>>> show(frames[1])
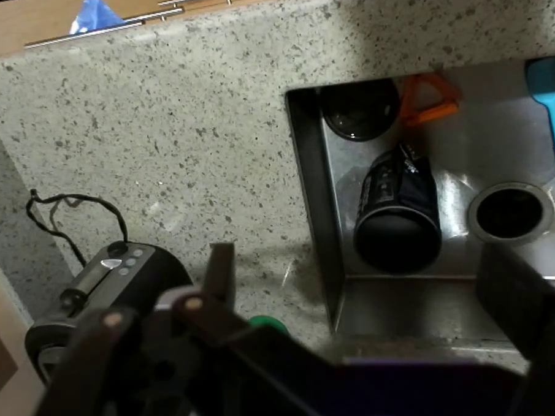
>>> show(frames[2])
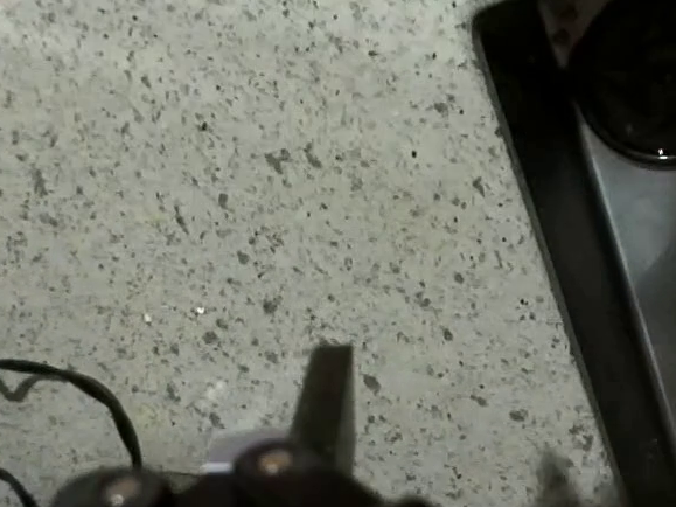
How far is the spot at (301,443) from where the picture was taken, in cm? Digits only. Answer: 12.2
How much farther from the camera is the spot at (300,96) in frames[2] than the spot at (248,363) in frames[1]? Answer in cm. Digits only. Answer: 32.6
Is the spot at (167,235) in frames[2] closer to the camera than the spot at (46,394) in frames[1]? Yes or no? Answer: No.
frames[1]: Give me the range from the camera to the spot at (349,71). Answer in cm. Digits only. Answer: 47.4
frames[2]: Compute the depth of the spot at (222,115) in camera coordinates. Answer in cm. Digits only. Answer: 43.2
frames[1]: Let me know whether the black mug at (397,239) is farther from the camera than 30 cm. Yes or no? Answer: Yes.
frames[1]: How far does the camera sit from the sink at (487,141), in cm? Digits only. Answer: 64.3
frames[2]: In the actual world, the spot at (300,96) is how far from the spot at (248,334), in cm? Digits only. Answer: 13.8
